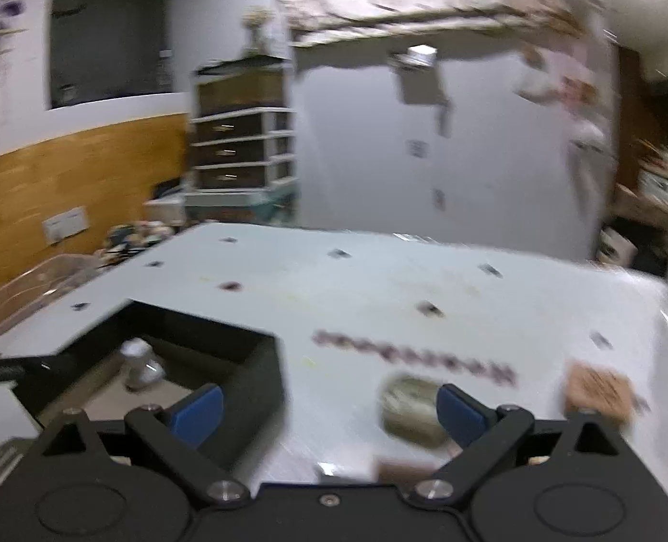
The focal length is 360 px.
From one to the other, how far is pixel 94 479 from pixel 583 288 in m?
0.619

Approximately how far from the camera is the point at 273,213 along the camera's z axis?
127.7 cm

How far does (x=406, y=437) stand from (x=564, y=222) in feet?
3.635

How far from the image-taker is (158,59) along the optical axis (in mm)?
1319

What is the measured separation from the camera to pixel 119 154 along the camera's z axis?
1173 mm

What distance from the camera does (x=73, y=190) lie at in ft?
3.298

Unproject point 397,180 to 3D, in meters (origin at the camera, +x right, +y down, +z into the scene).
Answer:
(0.228, -0.327, 1.246)

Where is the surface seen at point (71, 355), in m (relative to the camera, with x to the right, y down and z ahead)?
(-0.264, 0.079, 0.280)

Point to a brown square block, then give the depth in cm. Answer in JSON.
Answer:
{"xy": [601, 393], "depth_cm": 25.1}

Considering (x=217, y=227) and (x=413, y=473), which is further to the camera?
(x=217, y=227)

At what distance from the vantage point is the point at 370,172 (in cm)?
127.5

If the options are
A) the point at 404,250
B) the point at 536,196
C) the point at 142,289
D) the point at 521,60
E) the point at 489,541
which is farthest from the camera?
the point at 536,196

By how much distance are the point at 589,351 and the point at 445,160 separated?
3.094 ft

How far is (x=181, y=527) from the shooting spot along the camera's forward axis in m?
0.040

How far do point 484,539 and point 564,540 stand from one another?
1.3 centimetres

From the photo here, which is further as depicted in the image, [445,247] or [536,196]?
[536,196]

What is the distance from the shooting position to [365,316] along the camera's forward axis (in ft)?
1.445

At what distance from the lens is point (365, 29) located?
1017 millimetres
